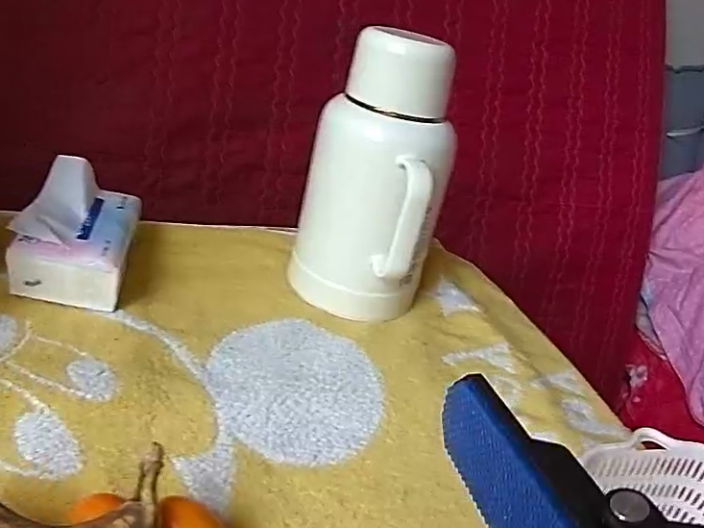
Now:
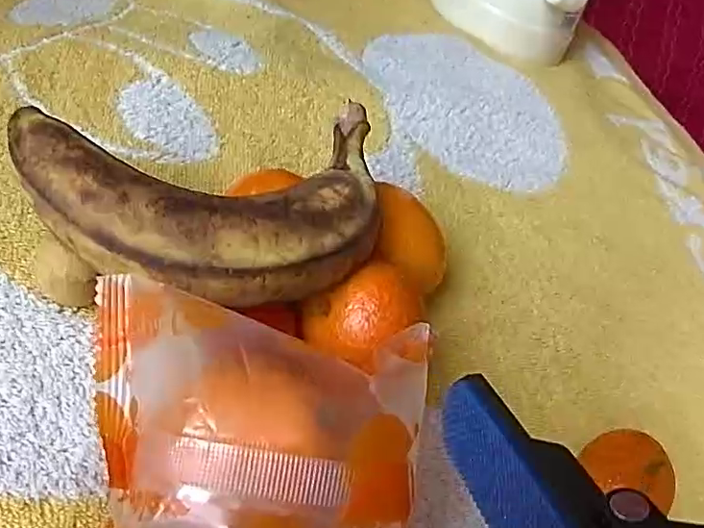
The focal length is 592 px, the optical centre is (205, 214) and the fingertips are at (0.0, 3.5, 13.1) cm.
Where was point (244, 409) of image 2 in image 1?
out of view
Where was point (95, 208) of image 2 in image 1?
out of view
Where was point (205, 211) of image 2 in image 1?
out of view
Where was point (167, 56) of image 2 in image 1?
[48, 390]
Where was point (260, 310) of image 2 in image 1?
out of view
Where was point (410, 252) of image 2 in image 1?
out of view
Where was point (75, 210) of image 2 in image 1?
out of view
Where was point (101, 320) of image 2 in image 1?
out of view
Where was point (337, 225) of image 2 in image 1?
out of view
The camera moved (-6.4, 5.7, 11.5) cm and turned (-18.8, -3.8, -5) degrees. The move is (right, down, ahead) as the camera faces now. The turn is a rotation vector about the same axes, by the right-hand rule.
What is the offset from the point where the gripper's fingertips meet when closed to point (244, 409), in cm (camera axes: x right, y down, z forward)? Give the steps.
Match in image 1: out of view, so can't triangulate
Depth ≈ 11.7 cm
Right of the camera = (x − centre x) × depth / focal length = (244 − 205) × 11.7 / 592 = 0.8 cm
Down from the camera = (y − centre y) × depth / focal length = (409 − 214) × 11.7 / 592 = 3.9 cm
Offset = (right, down, depth) − fingertips = (0.8, 3.9, 11.7) − (0.0, 3.5, 13.1) = (0.8, 0.4, -1.4) cm
If I closed now, would that point be between the fingertips? yes
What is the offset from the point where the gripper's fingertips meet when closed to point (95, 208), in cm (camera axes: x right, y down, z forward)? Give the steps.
Match in image 1: out of view, so can't triangulate
Depth ≈ 15.0 cm
Right of the camera = (x − centre x) × depth / focal length = (95 − 205) × 15.0 / 592 = -2.8 cm
Down from the camera = (y − centre y) × depth / focal length = (208 − 214) × 15.0 / 592 = -0.2 cm
Offset = (right, down, depth) − fingertips = (-2.8, -0.2, 15.0) − (0.0, 3.5, 13.1) = (-2.8, -3.7, 1.9) cm
If I closed now, would that point be between the fingertips? no
